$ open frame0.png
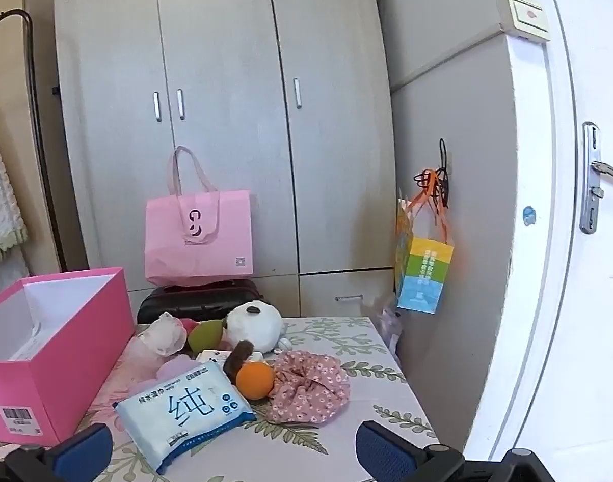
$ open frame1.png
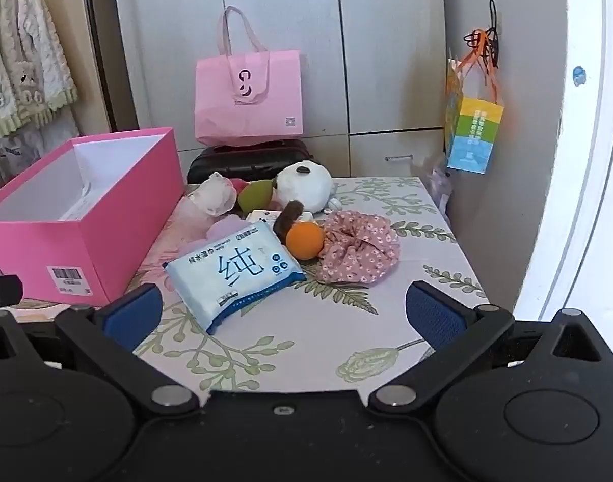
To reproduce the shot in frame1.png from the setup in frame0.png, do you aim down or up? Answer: down
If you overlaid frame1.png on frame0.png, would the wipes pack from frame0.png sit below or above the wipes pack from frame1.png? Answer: below
